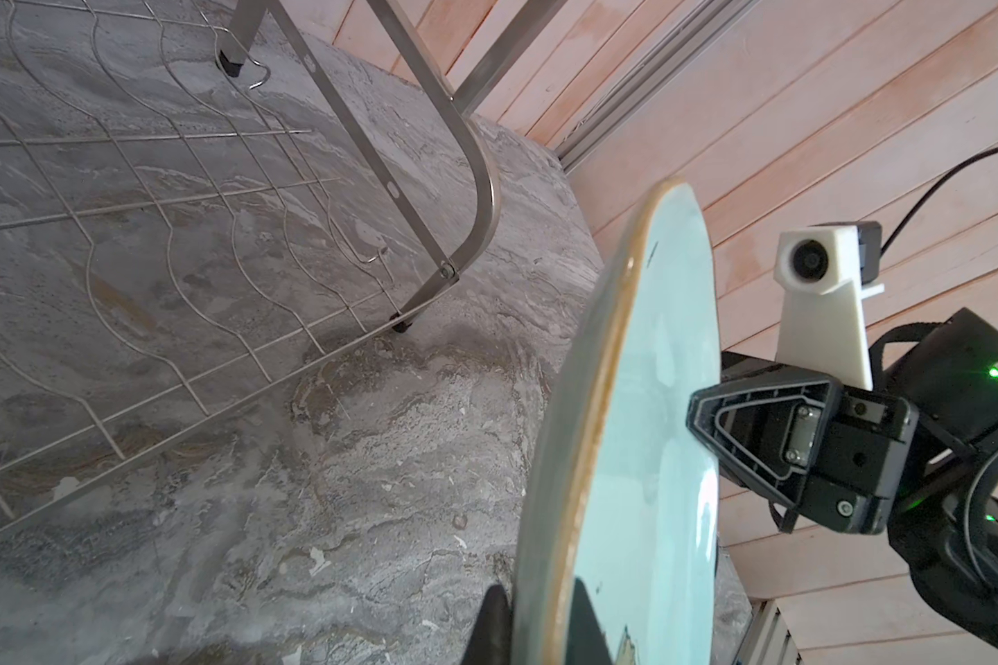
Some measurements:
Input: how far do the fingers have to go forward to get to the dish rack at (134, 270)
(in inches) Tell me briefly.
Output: Still 7 inches.
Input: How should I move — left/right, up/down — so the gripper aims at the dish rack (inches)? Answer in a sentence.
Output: You'd go 9 inches left and 0 inches up.
